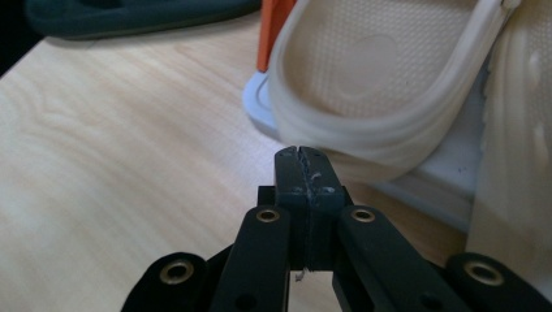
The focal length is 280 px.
camera depth of the cream rubber sandal seen at x=392, y=72: 12 cm.
the point at x=544, y=138 camera depth: 12 cm.
camera depth of the point at x=425, y=194: 13 cm.
estimated depth of the point at x=412, y=77: 11 cm.
